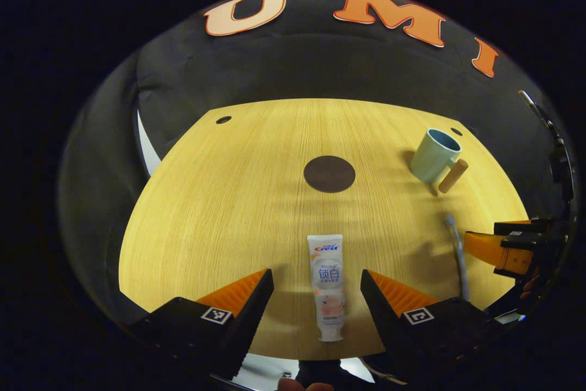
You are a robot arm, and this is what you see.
Q: Looking at the picture, what's the actual width of the dark round coaster seen at column 329, row 174? Reply in plain English.
A: 9.8 cm, roughly.
Q: Depth estimate for the cup seen at column 434, row 155, please. Reply in plain English.
A: It's about 25.9 cm away.
Q: Depth reading at the dark round coaster seen at column 329, row 174? Reply in plain English.
A: Close to 32.2 cm.
Q: Give an estimate of the distance between the dark round coaster seen at column 329, row 174 and the cup seen at column 434, row 155. Reply in plain English.
A: Just about 20.8 cm.
Q: The wooden desktop seen at column 230, row 190 to the toothbrush seen at column 458, row 255, how far? Reply in plain English.
A: approx 44.5 cm
